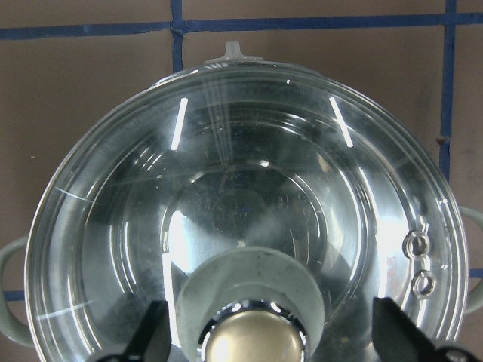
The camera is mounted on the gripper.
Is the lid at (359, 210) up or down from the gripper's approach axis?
up
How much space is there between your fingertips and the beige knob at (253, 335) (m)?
0.027
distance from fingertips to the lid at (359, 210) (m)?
0.105
